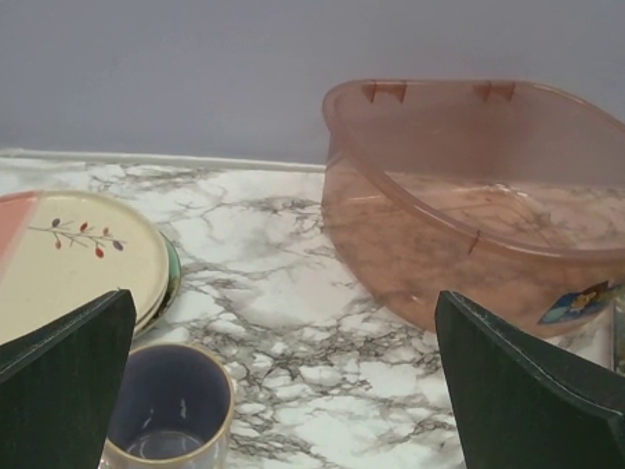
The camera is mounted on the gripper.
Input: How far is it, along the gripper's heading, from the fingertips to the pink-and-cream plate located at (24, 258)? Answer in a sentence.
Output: The gripper's remaining advance to be level with the pink-and-cream plate located at (24, 258) is 223 millimeters.
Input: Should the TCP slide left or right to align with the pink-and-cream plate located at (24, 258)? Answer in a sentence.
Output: To grasp the pink-and-cream plate located at (24, 258), the jaws have to slide left.
